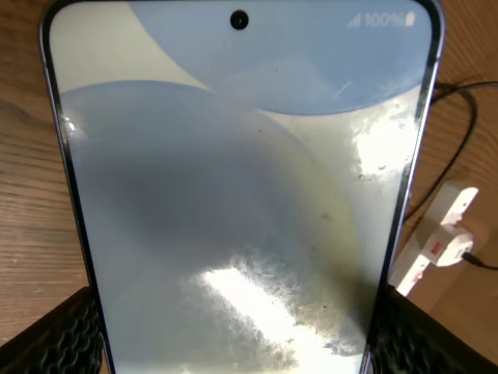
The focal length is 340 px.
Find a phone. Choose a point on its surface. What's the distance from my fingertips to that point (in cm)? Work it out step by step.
Where the fingertips would meet: at (220, 307), depth ≈ 9.5 cm
Phone: at (240, 105), depth ≈ 6.9 cm
Ahead = object depth - fingertip depth = 6.9 - 9.5 = -2.6 cm
Right of the fingertips ≈ 0.4 cm
Down from the fingertips ≈ -5.0 cm
Straight-line distance = √(ahead² + right² + down²) = √((-2.6)² + 0.4² + (-5.0)²) = 5.6 cm
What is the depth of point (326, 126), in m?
0.07
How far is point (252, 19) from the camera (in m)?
0.06
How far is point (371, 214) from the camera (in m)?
0.08
